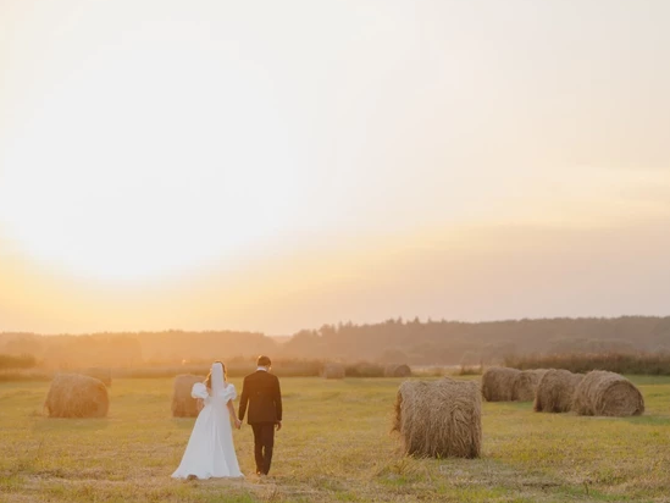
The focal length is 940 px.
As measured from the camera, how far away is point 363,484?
14.2 m

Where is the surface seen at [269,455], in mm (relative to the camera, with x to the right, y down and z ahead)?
(-1060, 3293, 15173)

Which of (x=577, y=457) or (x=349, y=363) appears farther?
(x=349, y=363)

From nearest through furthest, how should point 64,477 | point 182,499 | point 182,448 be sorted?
point 182,499
point 64,477
point 182,448

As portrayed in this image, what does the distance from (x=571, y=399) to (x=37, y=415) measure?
57.2 feet

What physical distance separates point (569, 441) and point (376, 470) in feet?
19.3

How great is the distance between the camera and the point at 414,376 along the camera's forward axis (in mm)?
59817

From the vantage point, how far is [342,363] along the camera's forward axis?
62139 millimetres

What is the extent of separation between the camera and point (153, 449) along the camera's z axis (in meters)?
19.3

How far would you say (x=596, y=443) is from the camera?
18936mm

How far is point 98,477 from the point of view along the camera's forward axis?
1499cm

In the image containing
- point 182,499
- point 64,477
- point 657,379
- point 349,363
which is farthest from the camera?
point 349,363

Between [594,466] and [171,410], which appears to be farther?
[171,410]

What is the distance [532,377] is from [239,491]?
83.7 ft

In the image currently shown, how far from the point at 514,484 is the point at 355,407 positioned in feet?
68.3

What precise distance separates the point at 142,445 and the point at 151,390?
26.7m

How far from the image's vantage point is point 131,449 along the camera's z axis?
19.2 m

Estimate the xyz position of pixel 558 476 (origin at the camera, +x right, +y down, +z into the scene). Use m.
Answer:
(3.51, 3.54, 14.71)

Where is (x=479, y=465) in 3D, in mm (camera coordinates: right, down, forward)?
(2508, 3731, 16327)

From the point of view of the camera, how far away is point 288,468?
1614 centimetres

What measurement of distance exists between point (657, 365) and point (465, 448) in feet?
123

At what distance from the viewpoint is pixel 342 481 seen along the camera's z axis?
47.5 ft

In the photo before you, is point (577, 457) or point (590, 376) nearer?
point (577, 457)
